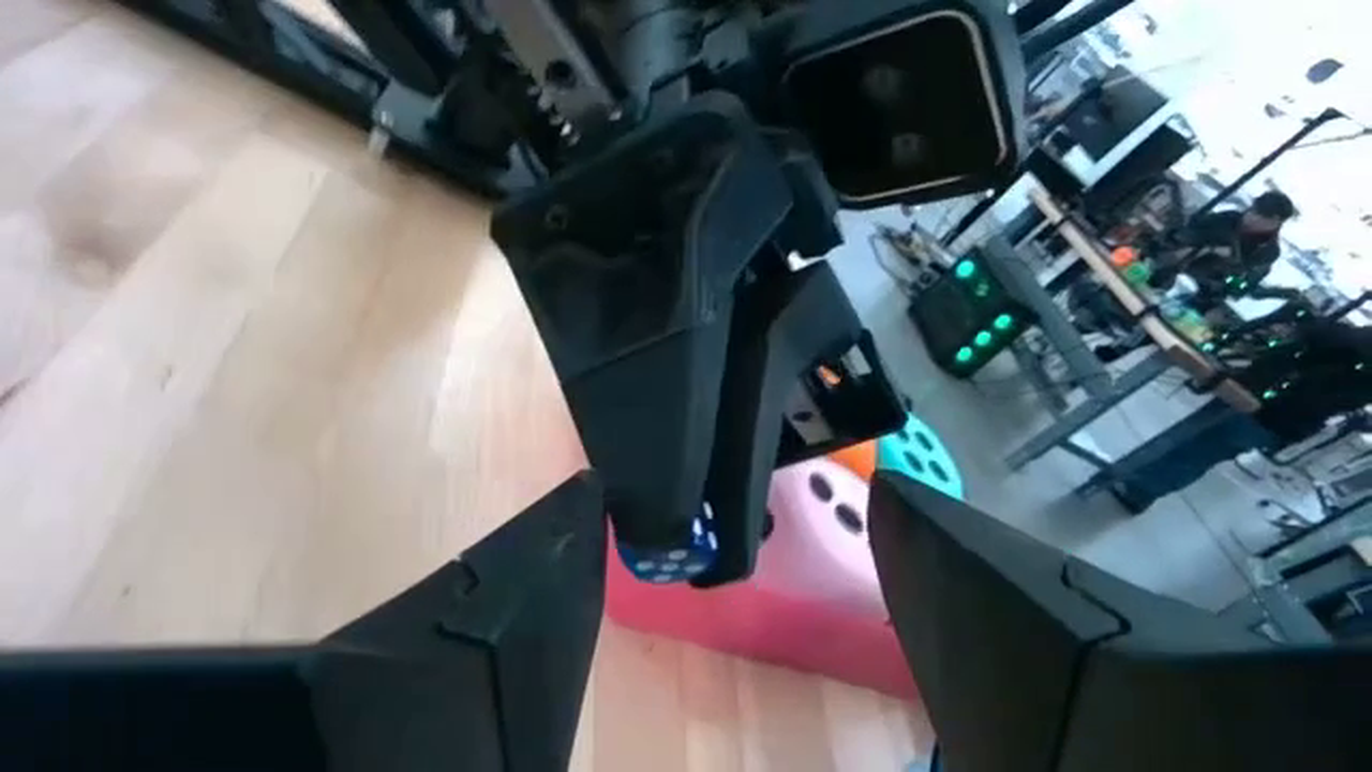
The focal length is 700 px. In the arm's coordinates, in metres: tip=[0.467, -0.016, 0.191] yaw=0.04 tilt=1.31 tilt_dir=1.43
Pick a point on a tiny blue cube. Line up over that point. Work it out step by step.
Tiny blue cube: pixel (659, 567)
Going straight down, the gripper lands at: (681, 562)
Offset right in the image ≈ -0.001 m
Offset up in the image ≈ 0.003 m
Image right, in the arm's axes = (cos(yaw), sin(yaw)) = (cos(0.04), sin(0.04)) = (0.999, 0.040)
Image up, in the arm's axes = (-sin(yaw), cos(yaw)) = (-0.040, 0.999)
Move = offset right · image right + offset up · image up = -0.001 · (0.999, 0.040) + 0.003 · (-0.040, 0.999) = (-0.001, 0.003) m
Target = tip + move = (0.467, -0.016) + (-0.001, 0.003) = (0.466, -0.013) m
Distance to move = √((-0.001)² + 0.003²) = 0.003 m
Lined up before moving (within 0.02 m)? 0.003 < 0.02, so yes
